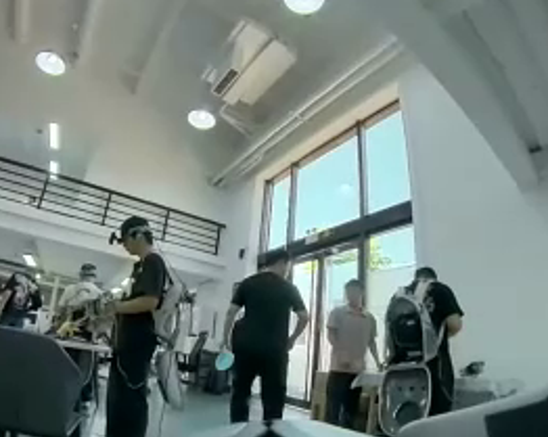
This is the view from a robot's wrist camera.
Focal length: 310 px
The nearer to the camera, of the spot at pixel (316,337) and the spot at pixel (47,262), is the spot at pixel (316,337).
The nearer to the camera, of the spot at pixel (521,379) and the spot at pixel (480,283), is the spot at pixel (521,379).
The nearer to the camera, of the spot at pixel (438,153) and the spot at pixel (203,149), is the spot at pixel (438,153).
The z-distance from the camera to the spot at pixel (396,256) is 3.5 m.
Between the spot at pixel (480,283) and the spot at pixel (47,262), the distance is 7.1 m.
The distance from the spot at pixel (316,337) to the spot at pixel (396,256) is 1.6 m.
